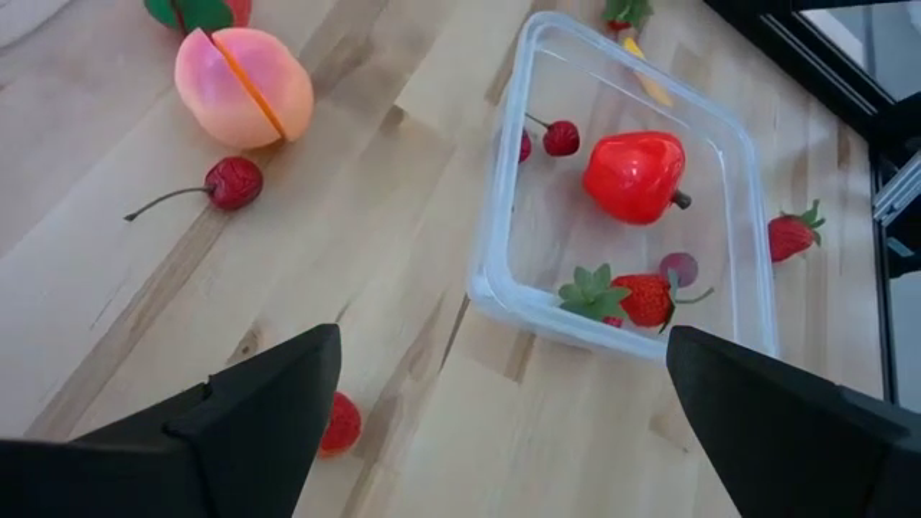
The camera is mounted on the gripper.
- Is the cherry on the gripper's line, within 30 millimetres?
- No.
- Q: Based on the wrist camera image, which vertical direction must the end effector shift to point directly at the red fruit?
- Up.
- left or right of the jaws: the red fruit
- Right.
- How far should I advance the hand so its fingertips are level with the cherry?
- 201 millimetres.
